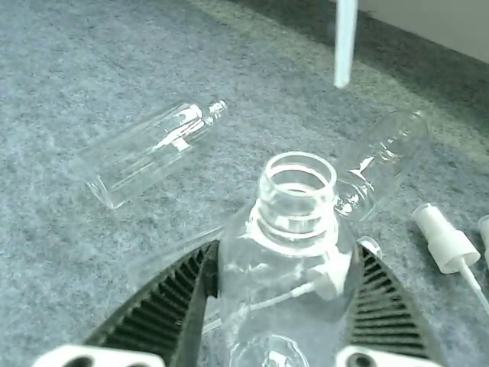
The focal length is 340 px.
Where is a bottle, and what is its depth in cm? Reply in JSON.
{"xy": [130, 160], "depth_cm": 25.2}
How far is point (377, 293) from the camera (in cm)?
10.2
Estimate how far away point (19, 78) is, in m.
0.31
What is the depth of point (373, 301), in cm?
10.0
